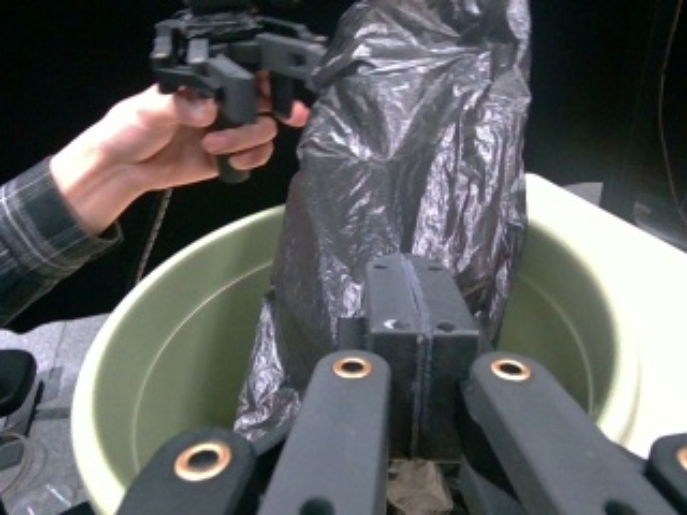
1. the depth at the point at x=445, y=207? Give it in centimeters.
16.1
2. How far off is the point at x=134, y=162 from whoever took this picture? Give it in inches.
13.3
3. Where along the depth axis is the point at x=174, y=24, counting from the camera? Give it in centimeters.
29.1
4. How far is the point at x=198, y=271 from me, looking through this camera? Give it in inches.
9.9
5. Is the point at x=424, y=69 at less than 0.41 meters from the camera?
yes
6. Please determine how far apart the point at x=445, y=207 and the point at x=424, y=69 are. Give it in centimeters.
6.3
